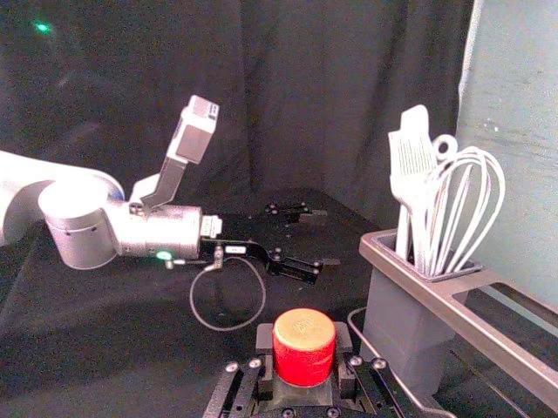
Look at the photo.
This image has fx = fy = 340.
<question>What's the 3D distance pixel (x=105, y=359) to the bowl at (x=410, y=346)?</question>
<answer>Not in frame</answer>
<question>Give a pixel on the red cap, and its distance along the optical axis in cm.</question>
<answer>(x=304, y=349), 13.0 cm</answer>
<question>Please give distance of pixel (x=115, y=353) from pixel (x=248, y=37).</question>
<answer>About 62.9 cm</answer>
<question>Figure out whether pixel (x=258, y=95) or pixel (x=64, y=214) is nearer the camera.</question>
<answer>Pixel (x=64, y=214)</answer>
